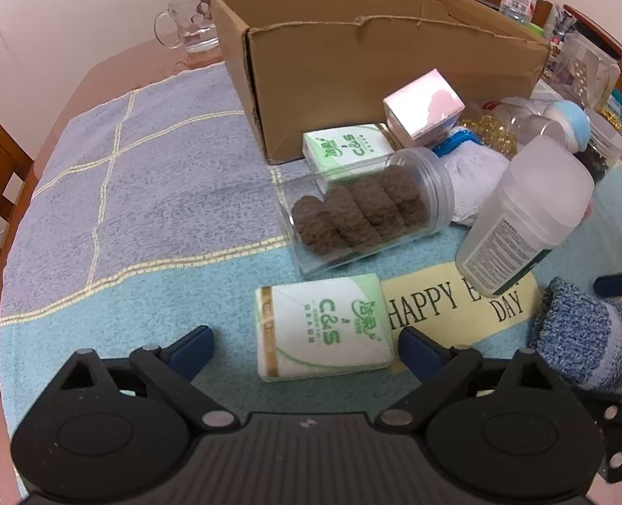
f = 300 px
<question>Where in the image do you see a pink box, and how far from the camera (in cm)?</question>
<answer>(423, 107), 13.9 cm</answer>
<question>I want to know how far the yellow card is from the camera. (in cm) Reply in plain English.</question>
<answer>Close to 15.6 cm.</answer>
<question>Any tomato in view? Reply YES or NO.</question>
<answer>NO</answer>
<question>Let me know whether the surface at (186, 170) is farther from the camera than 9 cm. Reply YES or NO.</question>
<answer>YES</answer>
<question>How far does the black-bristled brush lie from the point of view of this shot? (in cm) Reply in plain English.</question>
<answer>No black-bristled brush in view, so I can't say.</answer>
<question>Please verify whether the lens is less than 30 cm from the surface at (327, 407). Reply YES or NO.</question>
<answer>YES</answer>
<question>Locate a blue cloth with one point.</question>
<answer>(128, 229)</answer>
